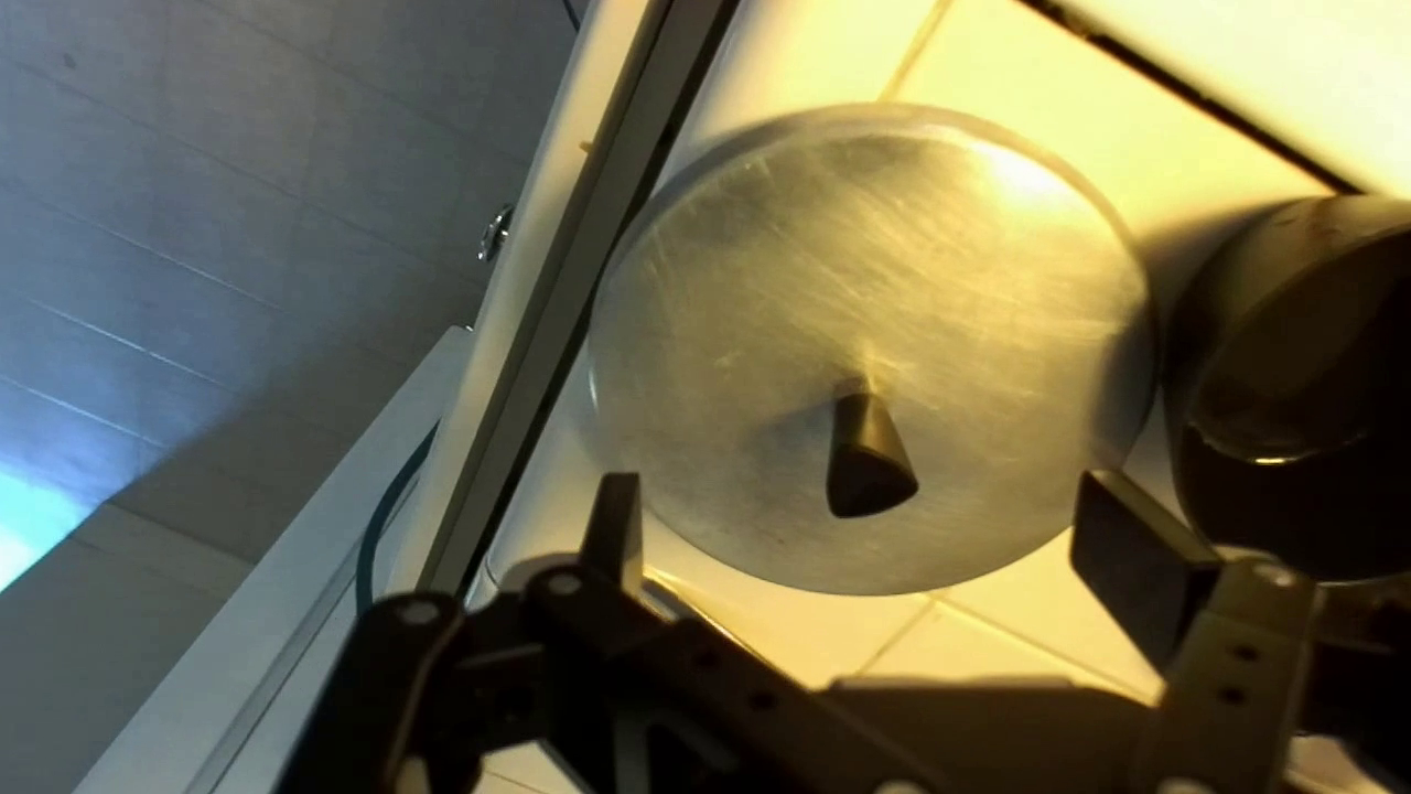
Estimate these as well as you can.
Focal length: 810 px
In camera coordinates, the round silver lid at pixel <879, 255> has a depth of 7.8 in.
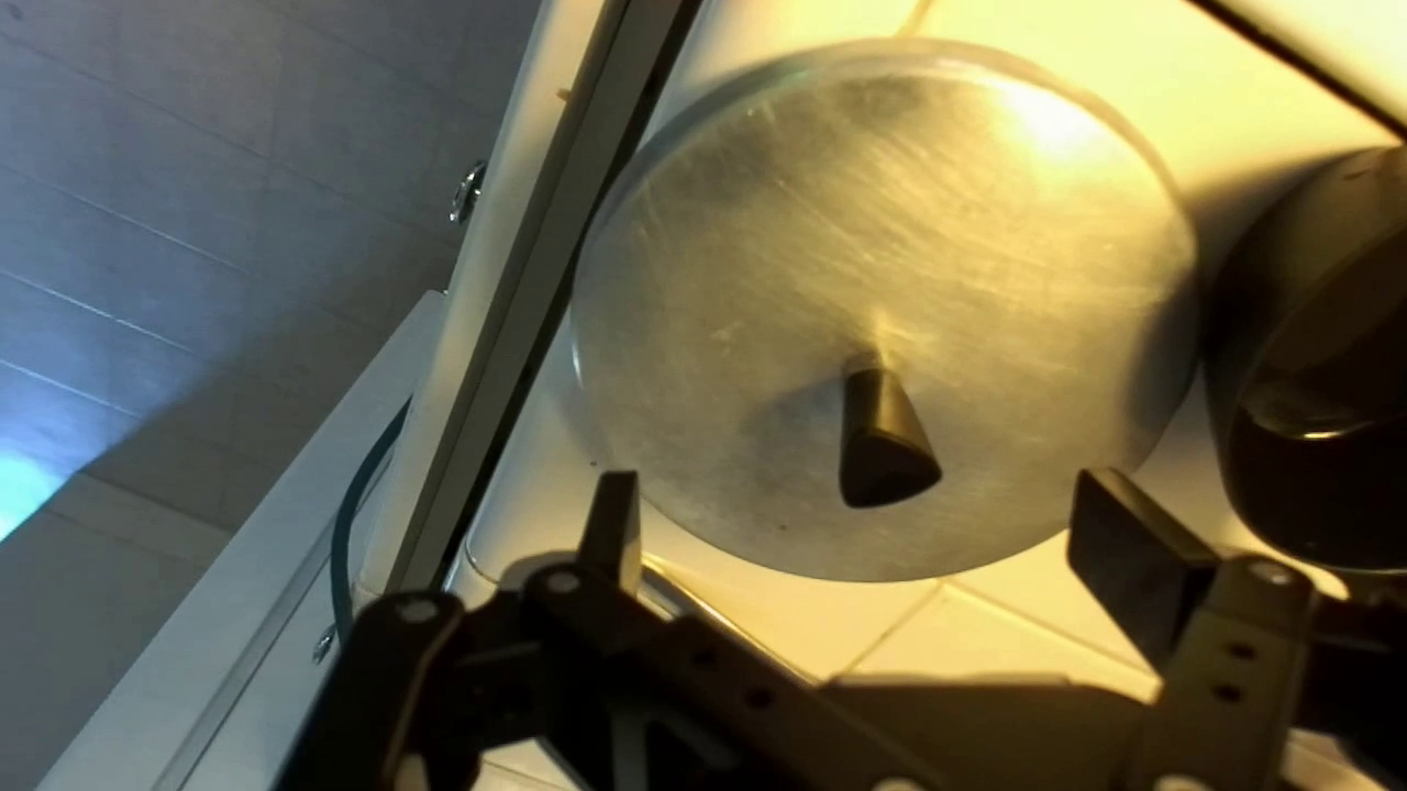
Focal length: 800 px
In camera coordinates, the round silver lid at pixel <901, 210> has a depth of 6.9 in.
